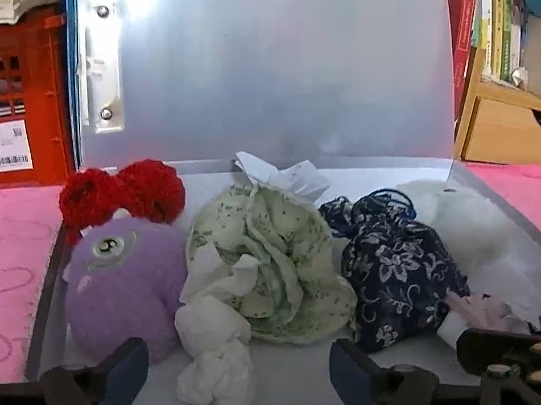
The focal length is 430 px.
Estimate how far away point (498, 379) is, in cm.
8.5
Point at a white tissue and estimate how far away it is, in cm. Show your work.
Location: (213, 333)
Endpoints: (175, 327), (250, 329)
Span in pixels = √((250 − 175)² + (329 − 327)²) = 75 px
Actual span ≈ 3.2 cm
Distance = focal length × actual span / span in pixels = 430 × 3.2 / 75 = 18.3 cm
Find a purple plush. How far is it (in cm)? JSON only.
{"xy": [127, 268], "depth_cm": 18.6}
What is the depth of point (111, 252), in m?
0.19
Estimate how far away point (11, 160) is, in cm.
31.3
